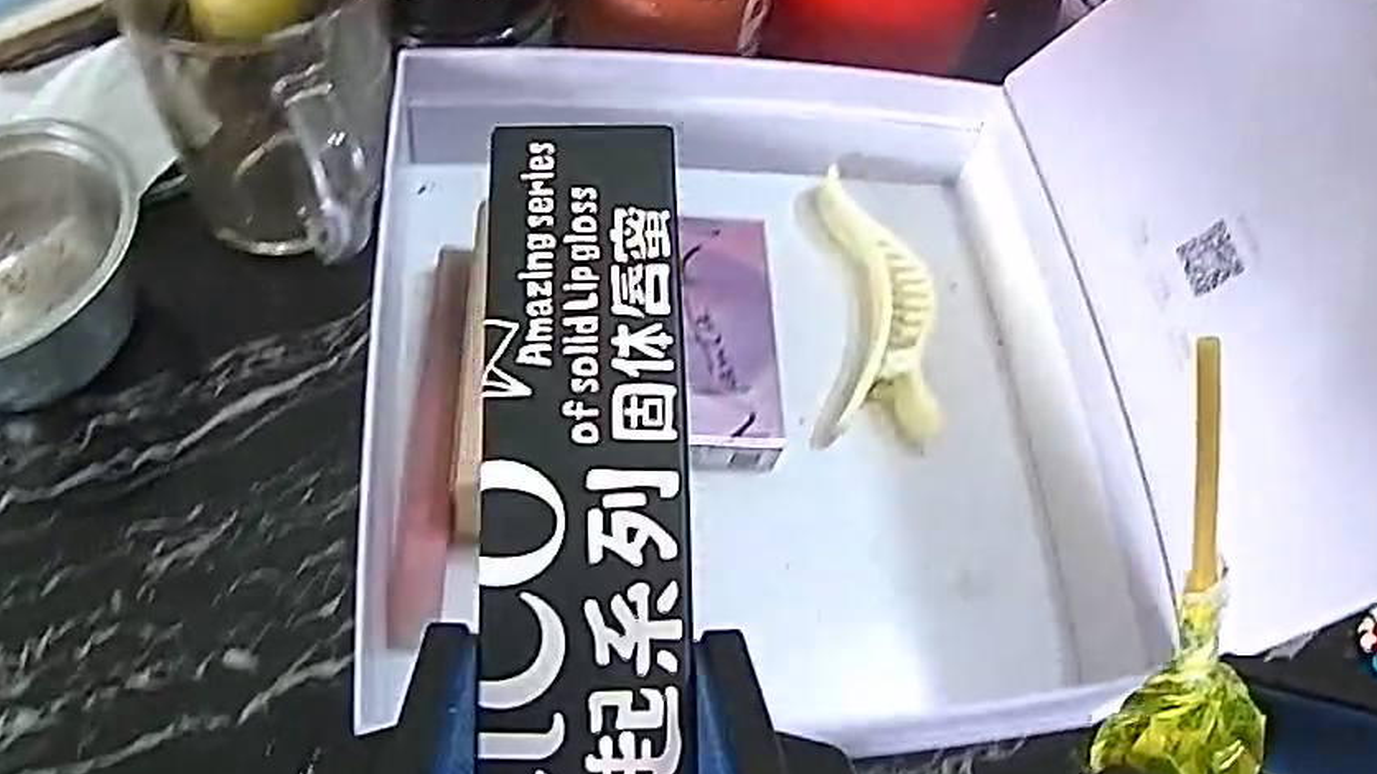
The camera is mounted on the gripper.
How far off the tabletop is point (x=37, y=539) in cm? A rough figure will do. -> 0
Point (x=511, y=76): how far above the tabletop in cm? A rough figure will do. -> 5
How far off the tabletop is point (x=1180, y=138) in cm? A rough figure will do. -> 11
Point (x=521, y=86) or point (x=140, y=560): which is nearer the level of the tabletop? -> point (x=140, y=560)
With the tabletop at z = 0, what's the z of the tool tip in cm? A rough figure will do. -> 15
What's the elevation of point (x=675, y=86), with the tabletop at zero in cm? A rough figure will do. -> 5
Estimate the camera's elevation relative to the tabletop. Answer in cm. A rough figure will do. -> 28
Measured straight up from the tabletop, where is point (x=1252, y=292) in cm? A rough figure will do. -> 11
